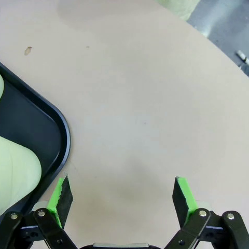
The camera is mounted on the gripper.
### More than 60 cm between the camera and the spot at pixel (160,128)? (yes/no)
No

### More than 50 cm between the camera and the spot at pixel (211,192)? (yes/no)
No

### More than 10 cm between the camera and the spot at pixel (68,131)? (yes/no)
Yes

### More than 80 cm between the camera and the spot at pixel (244,86)? (yes/no)
No

### More than 30 cm between the camera and the spot at pixel (95,203)? (yes/no)
No

### More than 39 cm between the camera and the spot at pixel (73,56)? (yes/no)
No

### In this picture, how far from the camera is the spot at pixel (150,167)? Answer in a sentence.
It's about 25.5 cm away.

### If I drew a straight line from the spot at pixel (150,167) to the spot at pixel (68,131), how long would it be? Tell me briefly.
About 12.1 cm, straight-line.

